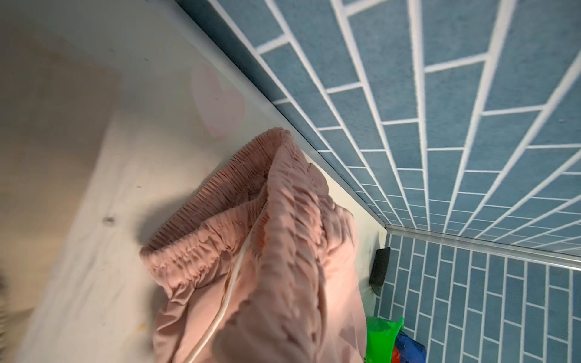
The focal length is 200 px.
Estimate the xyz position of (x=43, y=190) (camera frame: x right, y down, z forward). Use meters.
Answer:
(-0.119, -0.003, 0.100)

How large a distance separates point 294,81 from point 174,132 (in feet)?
0.385

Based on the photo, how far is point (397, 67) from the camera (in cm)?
15.3

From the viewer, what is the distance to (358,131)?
24.5 centimetres

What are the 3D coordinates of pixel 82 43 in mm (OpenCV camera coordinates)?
(-106, -75, 107)

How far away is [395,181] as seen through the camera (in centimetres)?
36.4

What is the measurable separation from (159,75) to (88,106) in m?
0.045

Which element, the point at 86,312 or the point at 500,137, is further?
the point at 500,137

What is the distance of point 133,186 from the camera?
13.0 cm

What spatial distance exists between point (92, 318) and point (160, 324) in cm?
3.8

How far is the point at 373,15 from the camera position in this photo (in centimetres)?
12.5

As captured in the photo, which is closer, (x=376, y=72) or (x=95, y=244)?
(x=95, y=244)

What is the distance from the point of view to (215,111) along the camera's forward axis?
0.555 feet

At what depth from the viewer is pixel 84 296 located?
116mm

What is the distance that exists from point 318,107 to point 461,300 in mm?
839

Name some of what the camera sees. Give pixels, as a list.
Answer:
- white cord (231, 283)

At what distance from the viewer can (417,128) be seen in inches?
8.43

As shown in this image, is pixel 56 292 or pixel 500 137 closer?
pixel 56 292
